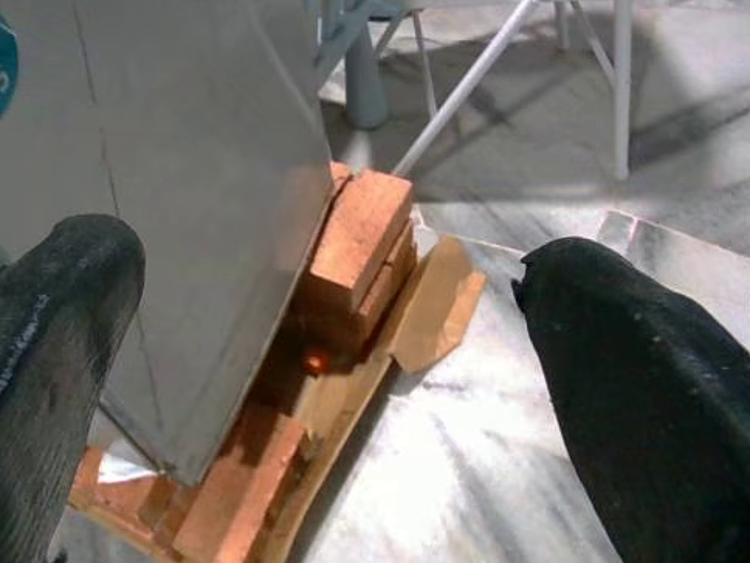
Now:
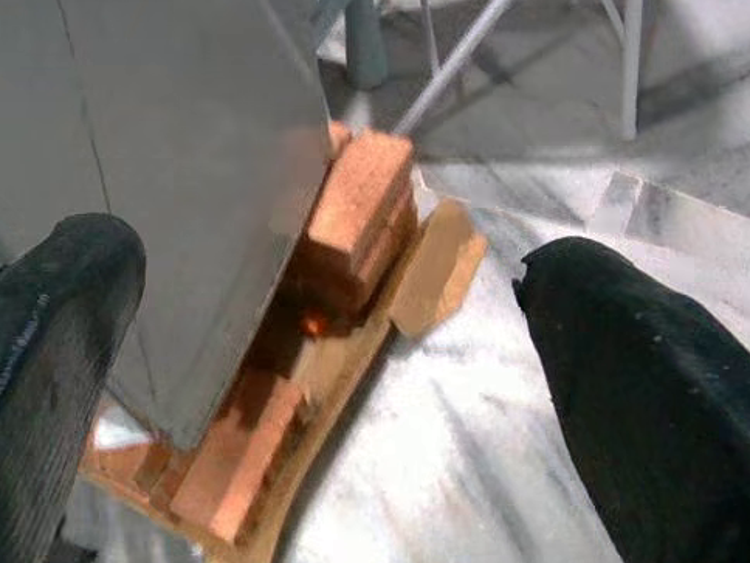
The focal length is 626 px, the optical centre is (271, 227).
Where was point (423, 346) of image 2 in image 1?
[424, 382]
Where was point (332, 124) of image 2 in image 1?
[333, 164]
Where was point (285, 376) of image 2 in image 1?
[288, 412]
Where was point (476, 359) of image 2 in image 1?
[476, 394]
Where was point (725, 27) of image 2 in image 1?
[712, 72]
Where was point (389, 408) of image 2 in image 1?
[391, 445]
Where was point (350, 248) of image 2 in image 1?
[352, 285]
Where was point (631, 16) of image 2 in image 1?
[620, 61]
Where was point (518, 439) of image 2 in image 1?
[519, 475]
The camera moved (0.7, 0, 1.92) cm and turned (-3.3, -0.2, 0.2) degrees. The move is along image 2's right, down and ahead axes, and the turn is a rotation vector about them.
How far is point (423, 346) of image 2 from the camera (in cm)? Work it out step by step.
In image 1: (424, 382)
Lens distortion: small
Corrected for the turn = (424, 382) rotated by (3.3, 0.2, -0.2) degrees = (425, 344)
Parallax in x = 425 - 423 = 2 px, too small to triangulate
Depth ≈ 86.3 cm
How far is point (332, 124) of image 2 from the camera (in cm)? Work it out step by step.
In image 1: (333, 164)
Lens distortion: small
Corrected for the turn = (333, 164) rotated by (3.3, 0.2, -0.2) degrees = (335, 127)
Parallax in x = 335 - 332 = 3 px, too small to triangulate
Depth ≈ 86.3 cm
